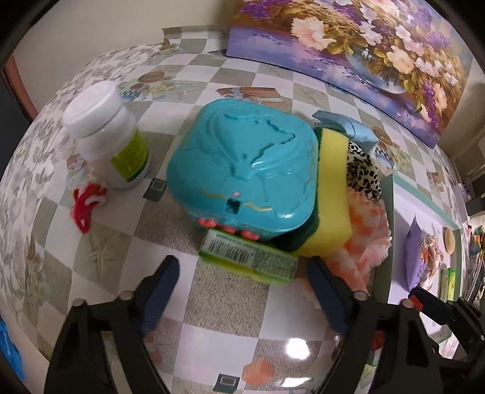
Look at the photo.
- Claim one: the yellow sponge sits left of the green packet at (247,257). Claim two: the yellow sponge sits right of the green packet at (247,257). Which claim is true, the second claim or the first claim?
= the second claim
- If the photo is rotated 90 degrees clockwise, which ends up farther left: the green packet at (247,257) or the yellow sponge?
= the green packet
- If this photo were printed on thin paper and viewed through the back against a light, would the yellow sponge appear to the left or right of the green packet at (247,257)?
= left
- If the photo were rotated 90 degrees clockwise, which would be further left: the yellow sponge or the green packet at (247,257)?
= the green packet
